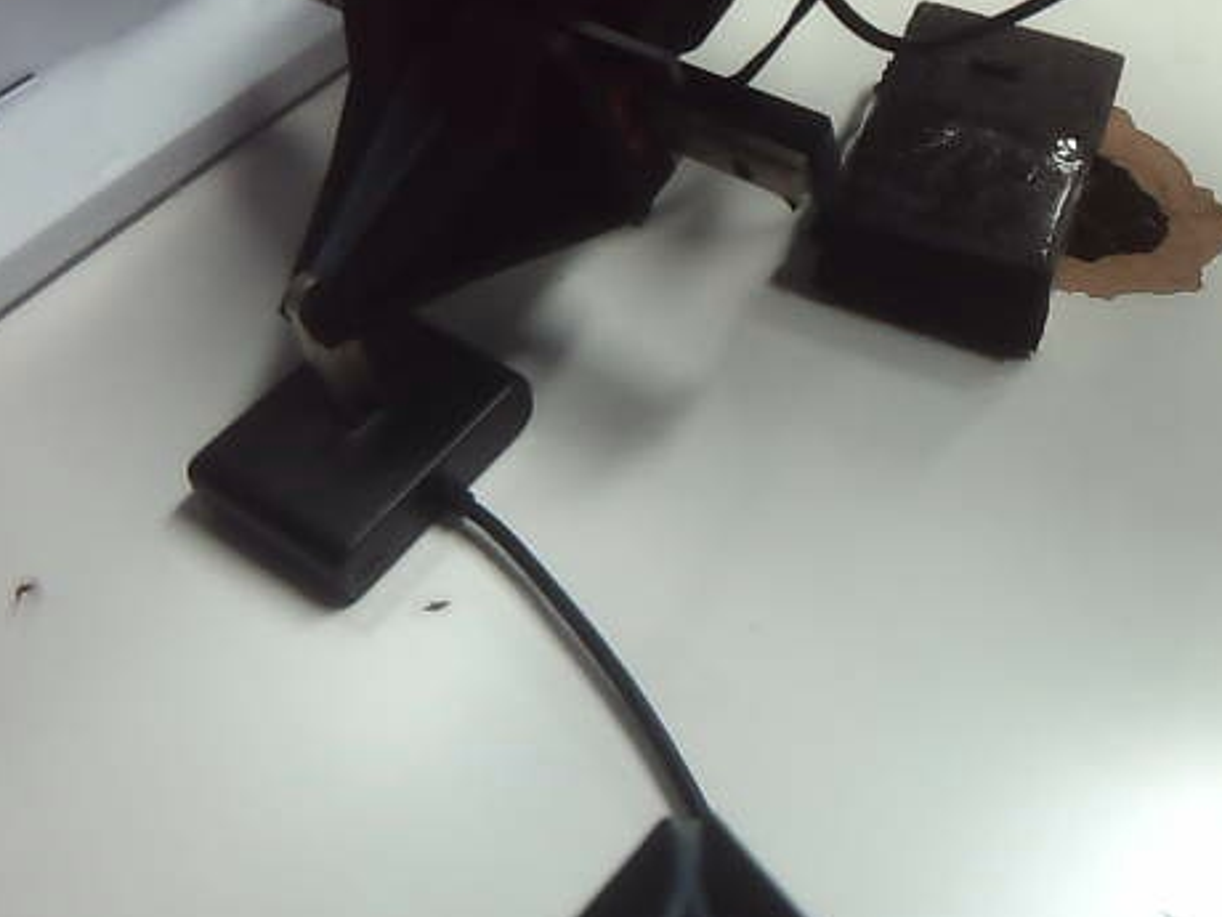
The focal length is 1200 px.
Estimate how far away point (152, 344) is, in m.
0.35
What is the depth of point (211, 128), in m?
0.37
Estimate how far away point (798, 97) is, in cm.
40.8
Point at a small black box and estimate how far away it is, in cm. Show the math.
Location: (944, 221)
Edge pixels: (856, 142), (1072, 209)
Span in pixels = √((1072 - 856)² + (209 - 142)²) = 226 px
Real span ≈ 6.3 cm
Depth = focal length × real span / span in pixels = 1200 × 6.3 / 226 = 33.5 cm
